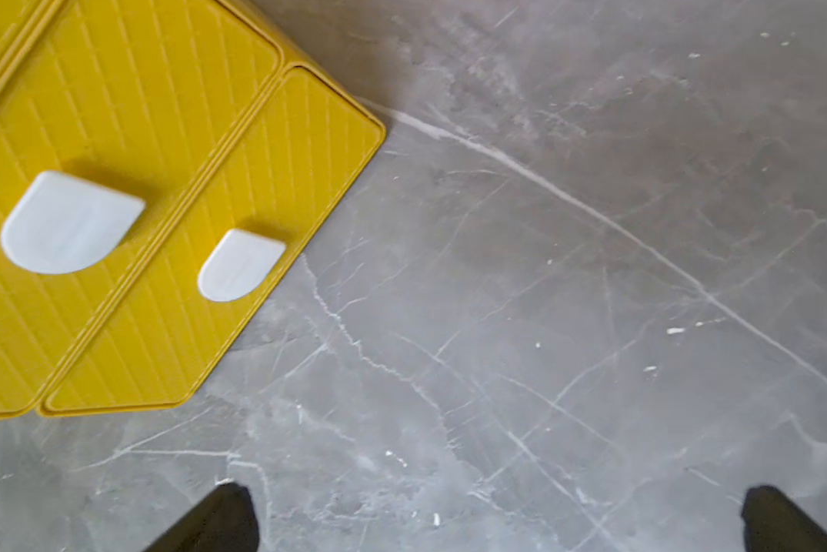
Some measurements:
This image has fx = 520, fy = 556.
Along its own axes, the gripper should go toward the yellow plastic drawer at <304, 151> by 8.8 centimetres to the left and 0.4 centimetres up.
The fingertips would come level with the yellow plastic drawer at <304, 151> after a forward move of 16.9 centimetres.
